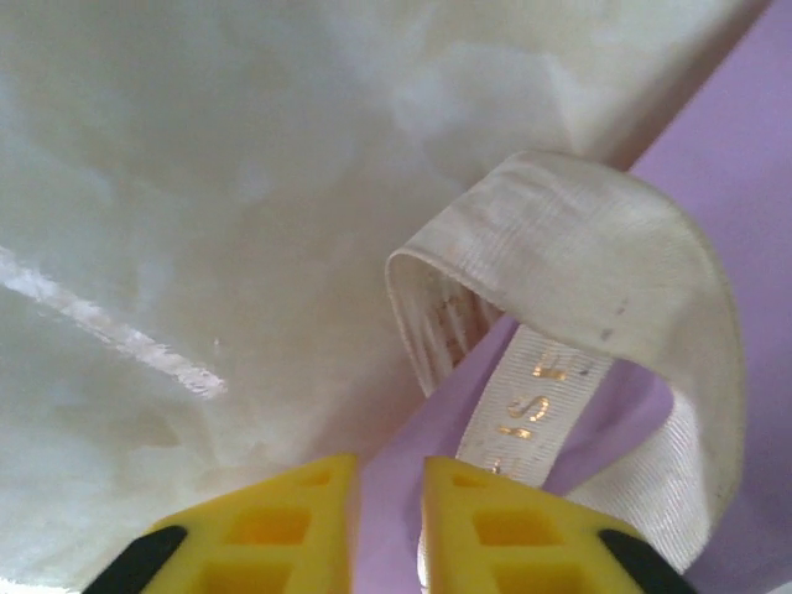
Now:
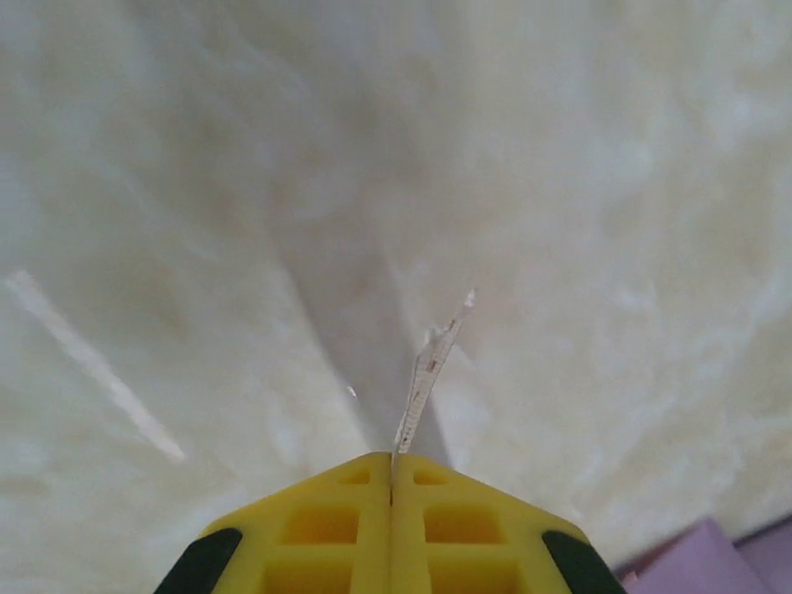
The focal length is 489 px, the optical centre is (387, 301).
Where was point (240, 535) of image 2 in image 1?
on the gripper
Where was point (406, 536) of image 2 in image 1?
on the gripper
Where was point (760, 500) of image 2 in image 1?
out of view
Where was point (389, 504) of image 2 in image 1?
on the gripper
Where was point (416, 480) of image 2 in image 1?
on the gripper
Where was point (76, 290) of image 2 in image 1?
out of view
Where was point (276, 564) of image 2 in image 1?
on the gripper
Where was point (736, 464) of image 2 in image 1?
out of view
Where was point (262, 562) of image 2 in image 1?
on the gripper
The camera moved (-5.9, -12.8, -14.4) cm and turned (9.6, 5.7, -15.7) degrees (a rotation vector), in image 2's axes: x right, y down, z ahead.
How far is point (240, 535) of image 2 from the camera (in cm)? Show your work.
Same point in image 1: it moves with the camera, so can't triangulate
Estimated depth ≈ 6.3 cm
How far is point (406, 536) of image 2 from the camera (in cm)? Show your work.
Same point in image 1: it moves with the camera, so can't triangulate
Estimated depth ≈ 6.3 cm
